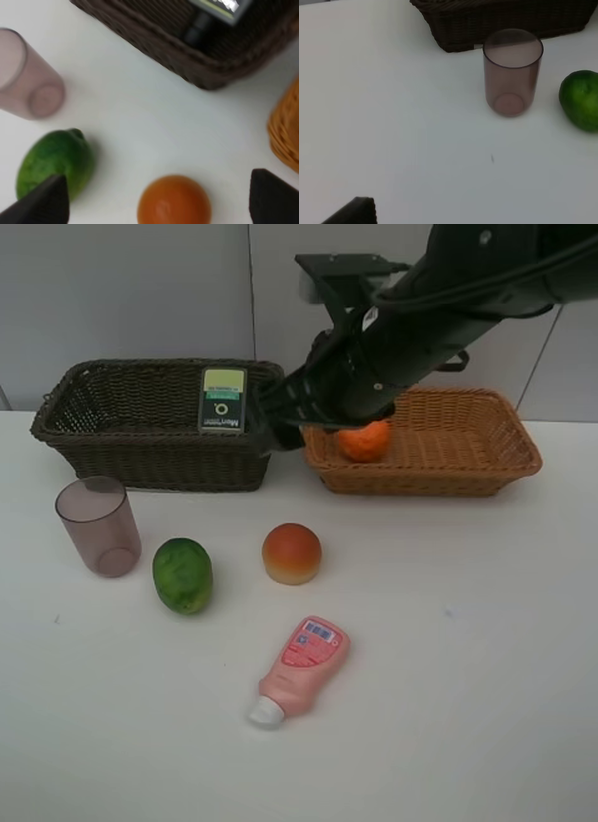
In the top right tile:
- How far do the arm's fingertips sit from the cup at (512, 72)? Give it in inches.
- about 8.8 inches
